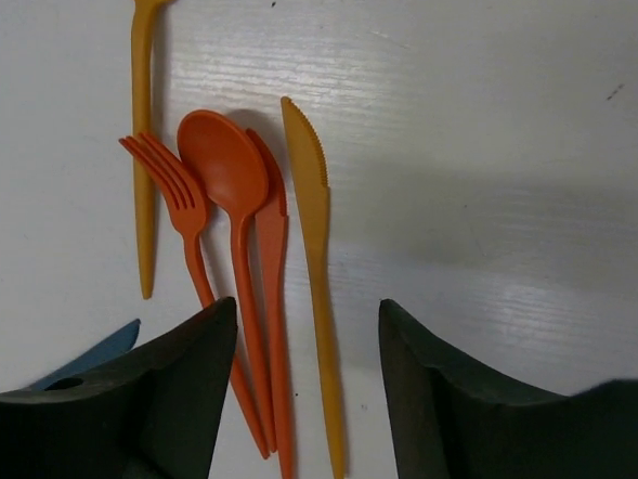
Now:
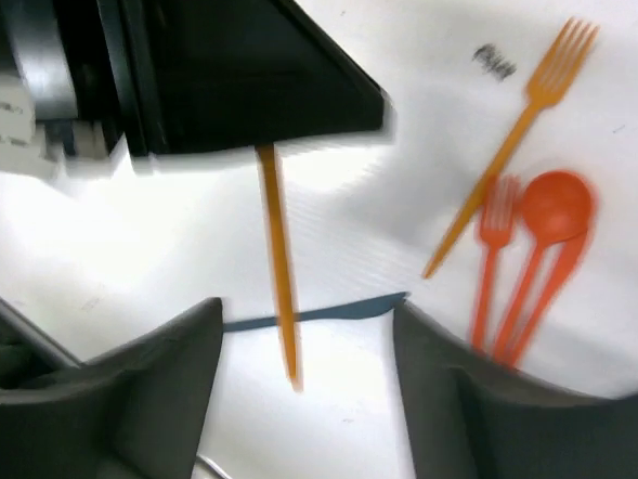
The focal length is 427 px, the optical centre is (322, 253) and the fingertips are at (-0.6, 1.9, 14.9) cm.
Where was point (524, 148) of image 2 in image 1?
[172, 78]
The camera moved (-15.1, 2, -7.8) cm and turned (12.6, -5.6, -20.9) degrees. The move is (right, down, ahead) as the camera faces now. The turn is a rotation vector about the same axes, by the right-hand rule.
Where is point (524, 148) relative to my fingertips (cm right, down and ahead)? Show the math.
In image 1: (172, 78)
Lens distortion: small
Corrected for the turn = (172, 78) rotated by (-12.6, 5.6, 20.9) degrees = (274, 151)
Parallax in x = 274 - 524 = -250 px
Pixels from centre = 274 - 322 = -48 px
Depth = (focal length * move right - pixels from centre * move ahead) / parallax = (427 * (-15.1) - (-48) * (-7.8)) / (-250) = (-6447.7 - 374.4) / (-250) = -6822.1 / (-250) = 27.3 cm
Right of the camera = (x - centre x) * depth / focal length = (524 - 322) * 27.3 / 427 = 12.9 cm
Down from the camera = (y - centre y) * depth / focal length = (148 - 253) * 27.3 / 427 = -6.7 cm
From the fingertips = (right, down, depth) - fingertips = (12.9, -6.7, 27.3) - (-0.6, 1.9, 14.9) = (13.5, -8.6, 12.4) cm
Would closing now pinch that exact spot? no
